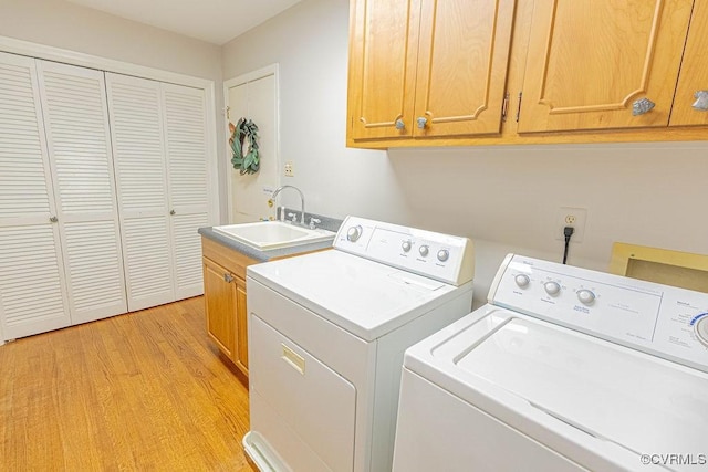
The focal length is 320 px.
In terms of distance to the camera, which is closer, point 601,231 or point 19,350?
point 601,231

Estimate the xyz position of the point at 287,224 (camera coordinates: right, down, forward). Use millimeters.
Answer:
(-487, -80, 2328)

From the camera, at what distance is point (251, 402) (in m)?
1.49

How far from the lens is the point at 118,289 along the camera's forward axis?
272cm

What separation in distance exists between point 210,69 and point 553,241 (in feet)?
10.2

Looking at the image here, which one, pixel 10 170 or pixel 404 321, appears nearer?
pixel 404 321

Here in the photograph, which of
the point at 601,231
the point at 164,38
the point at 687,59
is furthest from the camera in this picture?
the point at 164,38

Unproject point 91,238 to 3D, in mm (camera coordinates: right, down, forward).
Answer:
(-2076, 17, 2529)

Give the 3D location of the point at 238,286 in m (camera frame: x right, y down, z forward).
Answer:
(-0.65, 0.28, 1.79)

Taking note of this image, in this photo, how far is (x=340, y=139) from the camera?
78.1 inches

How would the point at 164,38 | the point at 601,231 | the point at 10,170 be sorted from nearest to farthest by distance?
the point at 601,231, the point at 10,170, the point at 164,38

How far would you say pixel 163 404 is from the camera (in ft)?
5.89

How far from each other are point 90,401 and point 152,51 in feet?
8.38

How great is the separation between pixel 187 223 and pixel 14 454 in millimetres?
1892

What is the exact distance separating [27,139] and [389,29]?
258 centimetres

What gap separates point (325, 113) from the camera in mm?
2051

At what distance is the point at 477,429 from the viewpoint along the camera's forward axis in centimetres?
66

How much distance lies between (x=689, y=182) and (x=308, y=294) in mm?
1208

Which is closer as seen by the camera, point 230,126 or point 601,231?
point 601,231

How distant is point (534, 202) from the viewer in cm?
123

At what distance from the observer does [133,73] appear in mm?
2520

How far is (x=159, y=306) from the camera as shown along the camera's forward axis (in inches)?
117

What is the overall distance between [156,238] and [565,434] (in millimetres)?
3130
